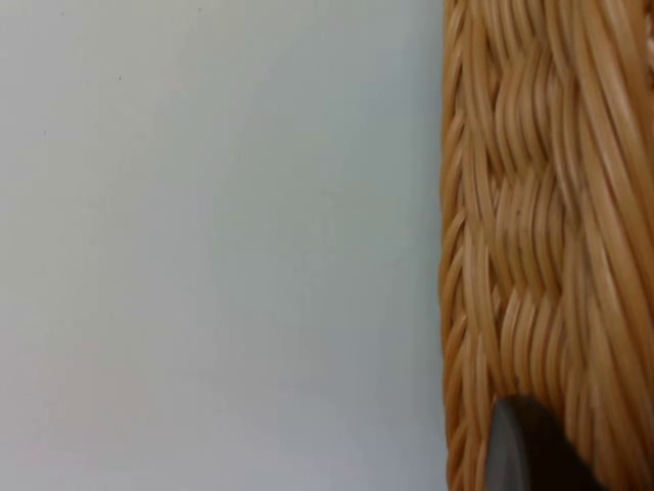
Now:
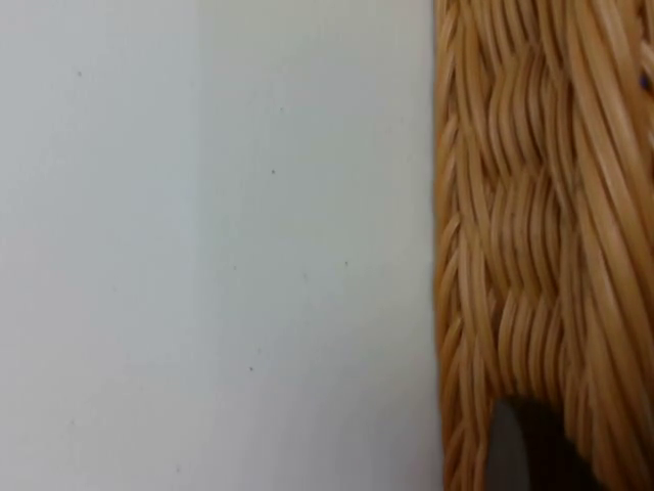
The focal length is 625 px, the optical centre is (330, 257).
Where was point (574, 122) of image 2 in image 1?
moved
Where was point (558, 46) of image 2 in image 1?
moved
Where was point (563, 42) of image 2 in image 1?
moved
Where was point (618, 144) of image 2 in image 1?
moved
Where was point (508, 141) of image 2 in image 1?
moved
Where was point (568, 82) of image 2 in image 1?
moved
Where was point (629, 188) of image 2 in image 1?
moved
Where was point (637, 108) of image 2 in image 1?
moved
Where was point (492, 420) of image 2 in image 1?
on the gripper
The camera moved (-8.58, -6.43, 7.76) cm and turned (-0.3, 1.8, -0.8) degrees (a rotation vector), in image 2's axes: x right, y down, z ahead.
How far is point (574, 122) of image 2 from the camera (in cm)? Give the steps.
Match in image 1: it moved, so can't triangulate
Depth by eye ≈ 10.0 cm
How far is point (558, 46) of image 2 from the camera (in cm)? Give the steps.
Match in image 1: it moved, so can't triangulate
Depth by eye ≈ 10.6 cm
